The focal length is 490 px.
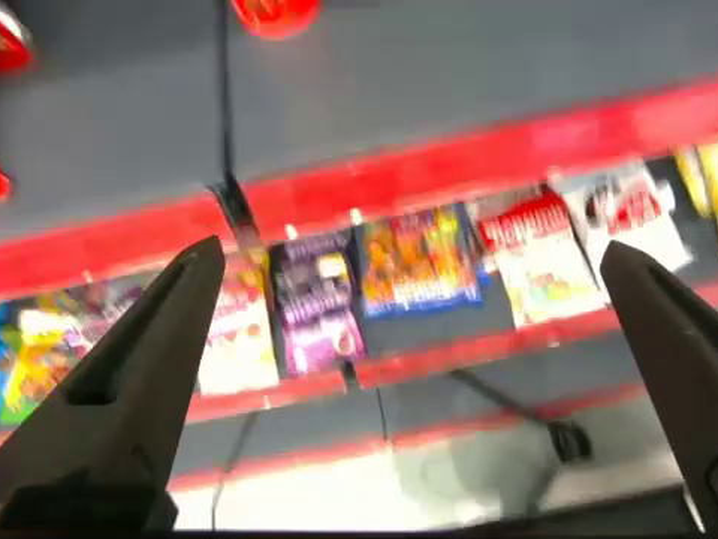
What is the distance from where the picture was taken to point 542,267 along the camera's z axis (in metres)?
0.639

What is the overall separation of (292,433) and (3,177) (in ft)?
2.593

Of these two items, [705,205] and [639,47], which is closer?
[639,47]

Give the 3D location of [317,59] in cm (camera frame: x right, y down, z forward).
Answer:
(-2.8, -14.4, 33.9)

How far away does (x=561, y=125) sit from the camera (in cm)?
28.5

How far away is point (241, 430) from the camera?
1.020 m

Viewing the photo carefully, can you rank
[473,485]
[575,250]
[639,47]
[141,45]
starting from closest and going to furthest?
1. [639,47]
2. [141,45]
3. [575,250]
4. [473,485]

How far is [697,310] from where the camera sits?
3.66 inches

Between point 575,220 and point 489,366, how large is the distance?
440 millimetres

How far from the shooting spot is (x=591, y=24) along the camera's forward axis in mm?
314

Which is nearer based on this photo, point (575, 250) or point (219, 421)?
point (575, 250)

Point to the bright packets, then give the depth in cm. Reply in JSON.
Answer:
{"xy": [418, 276], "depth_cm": 65.2}

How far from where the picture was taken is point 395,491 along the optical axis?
100.2 cm

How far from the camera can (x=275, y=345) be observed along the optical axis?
0.668 m

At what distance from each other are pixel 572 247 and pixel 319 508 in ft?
2.431

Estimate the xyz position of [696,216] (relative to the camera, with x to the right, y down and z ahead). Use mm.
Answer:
(474, -74, 665)

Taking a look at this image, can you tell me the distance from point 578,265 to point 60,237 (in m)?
0.577

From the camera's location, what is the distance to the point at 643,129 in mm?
291
